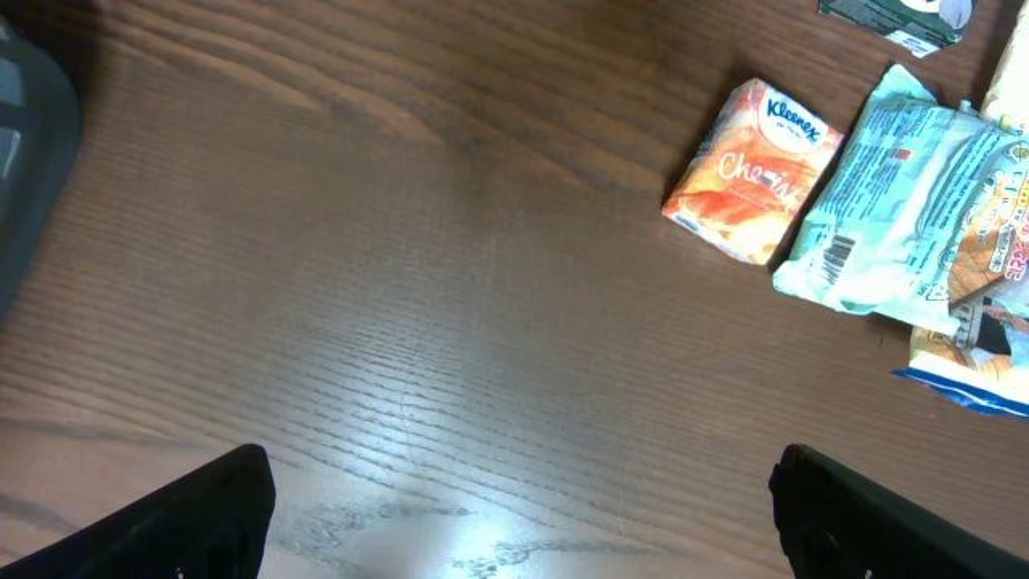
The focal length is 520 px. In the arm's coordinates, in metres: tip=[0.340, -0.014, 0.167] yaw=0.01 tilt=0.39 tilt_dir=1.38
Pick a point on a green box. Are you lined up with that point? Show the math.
Green box: pixel (923, 24)
Spot straight below the gripper: (488, 331)
Offset right in the image ~ 0.209 m
Offset up in the image ~ 0.152 m
Image right, in the arm's axes = (cos(yaw), sin(yaw)) = (cos(0.01), sin(0.01)) = (1.000, 0.010)
Image up, in the arm's axes = (-sin(yaw), cos(yaw)) = (-0.010, 1.000)
Move = offset right * image right + offset up * image up = 0.209 * (1.000, 0.010) + 0.152 * (-0.010, 1.000) = (0.207, 0.154) m
Target = tip + move = (0.340, -0.014) + (0.207, 0.154) = (0.547, 0.140) m
Distance to move = sqrt(0.207**2 + 0.154**2) = 0.258 m
Lined up (within 0.02 m)? 0.258 >= 0.02, so no
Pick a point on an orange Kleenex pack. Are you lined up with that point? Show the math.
Orange Kleenex pack: pixel (769, 147)
Spot straight below the gripper: (488, 331)
Offset right in the image ~ 0.128 m
Offset up in the image ~ 0.091 m
Image right, in the arm's axes = (cos(yaw), sin(yaw)) = (cos(0.01), sin(0.01)) = (1.000, 0.010)
Image up, in the arm's axes = (-sin(yaw), cos(yaw)) = (-0.010, 1.000)
Move = offset right * image right + offset up * image up = 0.128 * (1.000, 0.010) + 0.091 * (-0.010, 1.000) = (0.127, 0.092) m
Target = tip + move = (0.340, -0.014) + (0.127, 0.092) = (0.467, 0.078) m
Distance to move = sqrt(0.127**2 + 0.092**2) = 0.157 m
Lined up (within 0.02 m)? 0.157 >= 0.02, so no
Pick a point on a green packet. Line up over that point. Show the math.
Green packet: pixel (926, 160)
Spot straight below the gripper: (488, 331)
Offset right in the image ~ 0.202 m
Offset up in the image ~ 0.085 m
Image right, in the arm's axes = (cos(yaw), sin(yaw)) = (cos(0.01), sin(0.01)) = (1.000, 0.010)
Image up, in the arm's axes = (-sin(yaw), cos(yaw)) = (-0.010, 1.000)
Move = offset right * image right + offset up * image up = 0.202 * (1.000, 0.010) + 0.085 * (-0.010, 1.000) = (0.201, 0.087) m
Target = tip + move = (0.340, -0.014) + (0.201, 0.087) = (0.541, 0.073) m
Distance to move = sqrt(0.201**2 + 0.087**2) = 0.219 m
Already lined up (within 0.02 m)? 0.219 >= 0.02, so no
